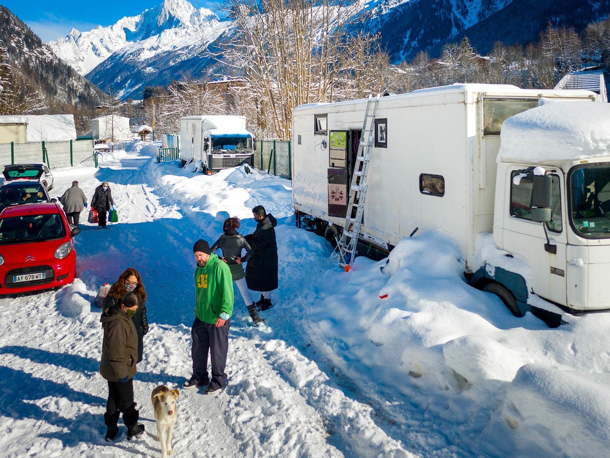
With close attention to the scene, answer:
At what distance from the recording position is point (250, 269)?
27.8 ft

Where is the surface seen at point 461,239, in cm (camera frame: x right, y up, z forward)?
(223, -15, 742)

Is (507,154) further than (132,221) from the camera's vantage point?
No

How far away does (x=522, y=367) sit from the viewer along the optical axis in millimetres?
5138

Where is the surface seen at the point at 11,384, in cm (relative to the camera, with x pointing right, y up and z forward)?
(-355, -188, 615)

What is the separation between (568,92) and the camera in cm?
751

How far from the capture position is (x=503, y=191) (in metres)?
6.85

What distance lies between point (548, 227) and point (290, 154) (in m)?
19.1

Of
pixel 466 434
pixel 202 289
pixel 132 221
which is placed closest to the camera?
pixel 466 434

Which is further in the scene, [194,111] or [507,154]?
[194,111]

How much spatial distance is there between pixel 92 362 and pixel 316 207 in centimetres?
630

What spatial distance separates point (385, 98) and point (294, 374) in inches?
203

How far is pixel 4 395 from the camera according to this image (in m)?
5.88

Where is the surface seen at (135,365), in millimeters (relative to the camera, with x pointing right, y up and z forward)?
(-1702, -1362, 5122)

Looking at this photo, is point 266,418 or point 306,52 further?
point 306,52

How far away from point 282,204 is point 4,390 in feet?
44.1

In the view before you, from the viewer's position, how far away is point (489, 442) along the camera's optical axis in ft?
15.7

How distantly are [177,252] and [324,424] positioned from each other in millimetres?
8065

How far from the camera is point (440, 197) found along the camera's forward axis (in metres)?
7.75

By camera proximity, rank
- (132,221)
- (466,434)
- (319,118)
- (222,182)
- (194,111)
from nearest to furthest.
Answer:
(466,434)
(319,118)
(132,221)
(222,182)
(194,111)

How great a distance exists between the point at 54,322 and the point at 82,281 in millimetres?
2242

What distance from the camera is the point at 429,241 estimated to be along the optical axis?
25.6 ft

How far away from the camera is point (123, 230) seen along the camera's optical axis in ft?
50.5
